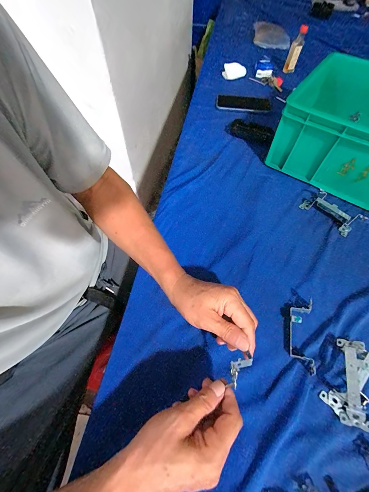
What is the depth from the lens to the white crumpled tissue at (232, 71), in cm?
72.1
